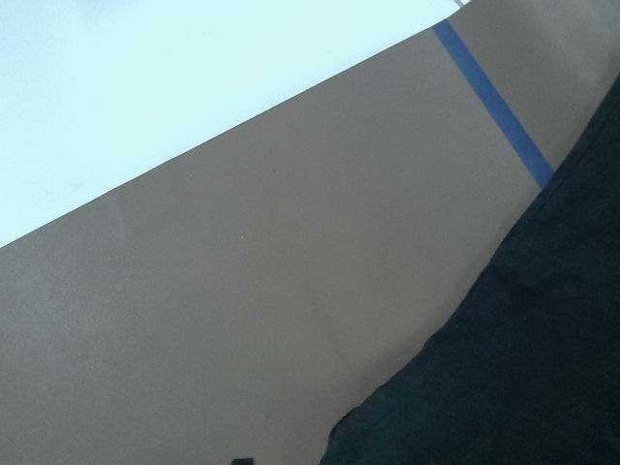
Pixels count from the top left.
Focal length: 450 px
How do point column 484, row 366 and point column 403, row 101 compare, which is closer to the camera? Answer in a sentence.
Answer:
Of point column 484, row 366 and point column 403, row 101, the lower depth value goes to point column 484, row 366.
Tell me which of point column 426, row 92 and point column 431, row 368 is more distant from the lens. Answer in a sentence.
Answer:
Of point column 426, row 92 and point column 431, row 368, the one sitting further away is point column 426, row 92.
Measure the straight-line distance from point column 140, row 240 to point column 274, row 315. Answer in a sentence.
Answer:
A string stretched from point column 140, row 240 to point column 274, row 315 would measure 103mm.
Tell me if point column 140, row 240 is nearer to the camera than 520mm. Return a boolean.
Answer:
true
